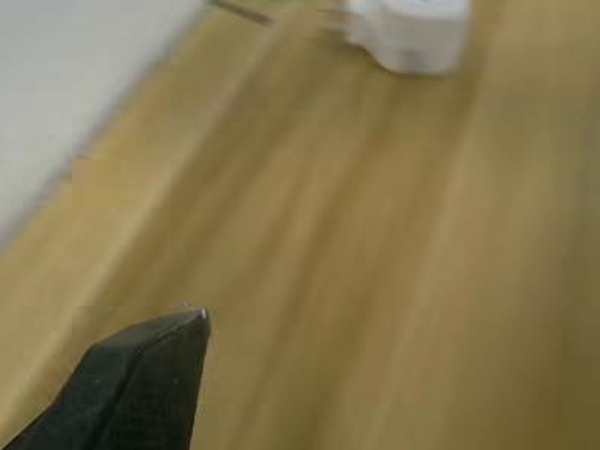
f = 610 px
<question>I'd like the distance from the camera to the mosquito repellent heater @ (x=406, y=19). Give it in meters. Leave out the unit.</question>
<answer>0.354</answer>
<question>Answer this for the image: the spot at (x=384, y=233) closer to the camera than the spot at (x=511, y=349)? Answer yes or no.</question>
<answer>no</answer>
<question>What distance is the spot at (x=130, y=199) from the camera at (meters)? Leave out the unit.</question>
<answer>0.326</answer>
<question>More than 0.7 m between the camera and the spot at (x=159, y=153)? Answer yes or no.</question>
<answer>no</answer>
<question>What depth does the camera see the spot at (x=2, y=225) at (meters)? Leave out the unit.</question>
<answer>0.302</answer>
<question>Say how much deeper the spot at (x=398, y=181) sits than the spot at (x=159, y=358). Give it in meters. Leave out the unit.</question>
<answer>0.246</answer>
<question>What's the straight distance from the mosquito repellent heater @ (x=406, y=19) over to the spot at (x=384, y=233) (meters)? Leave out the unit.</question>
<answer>0.134</answer>
